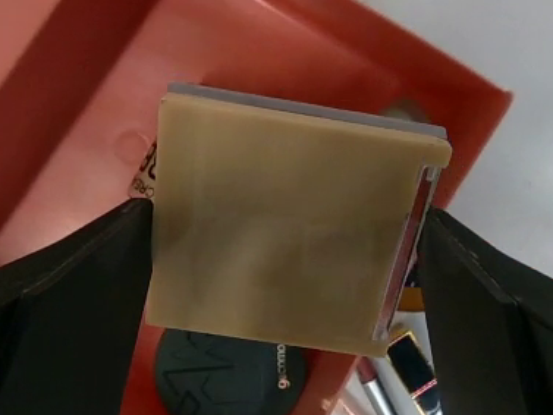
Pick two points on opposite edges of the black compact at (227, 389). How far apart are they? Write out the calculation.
Real span ≈ 5.9 cm
Opposite edges: (153, 379), (296, 400)
Span in the image = √((296 - 153)² + (400 - 379)²) = 145 px
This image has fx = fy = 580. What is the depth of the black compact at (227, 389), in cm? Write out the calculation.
Depth = focal length × real span / span in the image = 580 × 5.9 / 145 = 23.6 cm
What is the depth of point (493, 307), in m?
0.09
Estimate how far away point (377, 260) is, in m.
0.14
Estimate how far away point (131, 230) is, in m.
0.13
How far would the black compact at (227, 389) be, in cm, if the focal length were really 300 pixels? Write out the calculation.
Depth = focal length × real span / span in the image = 300 × 5.9 / 145 = 12.2 cm
